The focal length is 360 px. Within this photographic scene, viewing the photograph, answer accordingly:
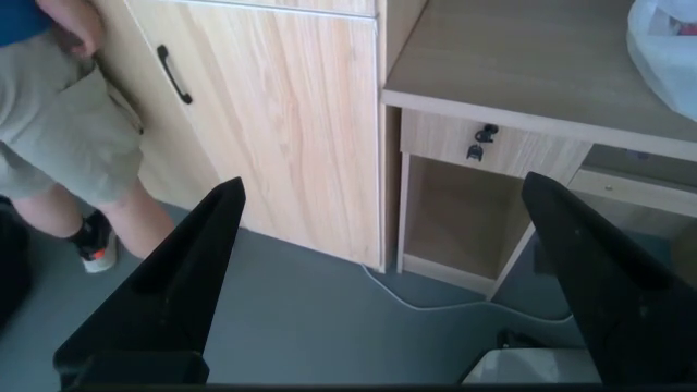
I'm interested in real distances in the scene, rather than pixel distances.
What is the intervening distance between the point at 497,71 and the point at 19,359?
1459 mm

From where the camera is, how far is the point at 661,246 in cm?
107.6

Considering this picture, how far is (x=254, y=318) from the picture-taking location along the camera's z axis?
107.4cm

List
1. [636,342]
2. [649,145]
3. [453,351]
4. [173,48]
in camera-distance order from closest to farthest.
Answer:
1. [636,342]
2. [649,145]
3. [173,48]
4. [453,351]

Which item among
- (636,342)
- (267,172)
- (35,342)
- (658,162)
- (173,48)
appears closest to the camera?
(636,342)

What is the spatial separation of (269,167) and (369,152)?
0.872 ft

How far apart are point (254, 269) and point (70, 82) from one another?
0.714 metres

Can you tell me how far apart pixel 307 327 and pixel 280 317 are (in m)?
0.090

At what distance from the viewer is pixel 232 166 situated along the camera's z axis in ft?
2.864

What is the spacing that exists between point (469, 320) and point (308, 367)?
47.3 centimetres

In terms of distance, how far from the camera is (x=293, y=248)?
3.973 feet

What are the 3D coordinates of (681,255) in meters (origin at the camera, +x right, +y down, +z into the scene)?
(0.952, 0.148, 1.020)

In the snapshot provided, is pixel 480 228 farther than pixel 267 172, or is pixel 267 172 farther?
pixel 480 228

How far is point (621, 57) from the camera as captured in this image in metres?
0.568

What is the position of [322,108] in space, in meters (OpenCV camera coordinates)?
(-0.044, -0.166, 0.628)

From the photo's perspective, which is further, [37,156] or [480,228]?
[480,228]

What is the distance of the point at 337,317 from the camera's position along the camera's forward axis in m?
1.059

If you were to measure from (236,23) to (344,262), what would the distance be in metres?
0.792

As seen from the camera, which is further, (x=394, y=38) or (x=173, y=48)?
(x=173, y=48)

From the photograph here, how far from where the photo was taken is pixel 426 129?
0.600 m

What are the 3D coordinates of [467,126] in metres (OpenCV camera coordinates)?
(0.188, -0.120, 0.563)

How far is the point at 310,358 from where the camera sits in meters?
0.993

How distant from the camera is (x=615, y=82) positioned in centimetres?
53.3
